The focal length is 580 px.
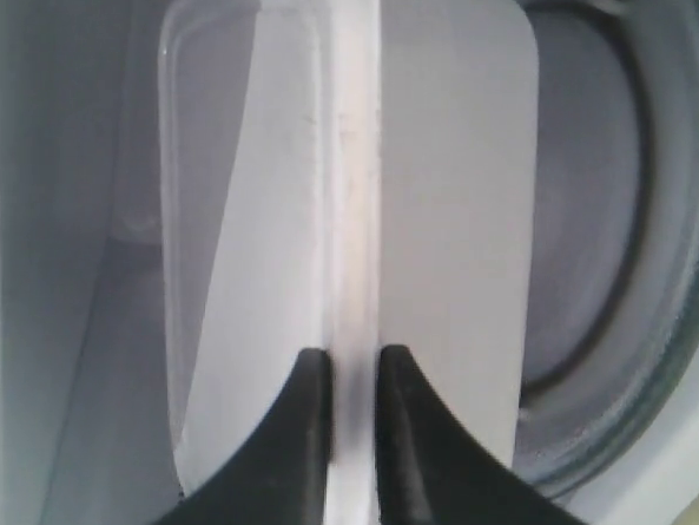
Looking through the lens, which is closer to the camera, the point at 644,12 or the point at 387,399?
the point at 387,399

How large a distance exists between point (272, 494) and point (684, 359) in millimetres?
139

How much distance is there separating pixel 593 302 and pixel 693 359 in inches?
1.48

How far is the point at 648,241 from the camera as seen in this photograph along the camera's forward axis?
179mm

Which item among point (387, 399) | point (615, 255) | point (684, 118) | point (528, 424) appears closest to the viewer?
point (387, 399)

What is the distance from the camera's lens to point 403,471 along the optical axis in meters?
0.077

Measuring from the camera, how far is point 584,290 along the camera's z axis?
0.195m

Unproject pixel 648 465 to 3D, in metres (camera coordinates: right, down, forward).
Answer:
(0.088, 0.060, 0.175)

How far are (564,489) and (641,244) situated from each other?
0.086 metres

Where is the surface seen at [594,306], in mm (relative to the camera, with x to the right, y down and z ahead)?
(82, 14, 196)

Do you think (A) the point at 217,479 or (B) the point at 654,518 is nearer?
(A) the point at 217,479

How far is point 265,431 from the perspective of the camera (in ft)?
0.278

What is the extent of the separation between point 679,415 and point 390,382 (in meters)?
0.111

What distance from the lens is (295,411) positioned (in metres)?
0.090

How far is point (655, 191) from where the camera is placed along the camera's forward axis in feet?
0.583

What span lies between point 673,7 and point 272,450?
0.167 metres

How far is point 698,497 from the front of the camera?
0.694 feet

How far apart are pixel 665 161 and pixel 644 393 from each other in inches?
2.74

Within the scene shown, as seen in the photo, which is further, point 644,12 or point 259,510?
point 644,12

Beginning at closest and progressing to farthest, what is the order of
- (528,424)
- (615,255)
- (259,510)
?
(259,510) < (615,255) < (528,424)

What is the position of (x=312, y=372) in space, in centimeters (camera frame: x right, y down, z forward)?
(-0.6, 1.9, 10.3)

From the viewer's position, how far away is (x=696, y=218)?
0.539 feet

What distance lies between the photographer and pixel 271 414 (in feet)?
0.293
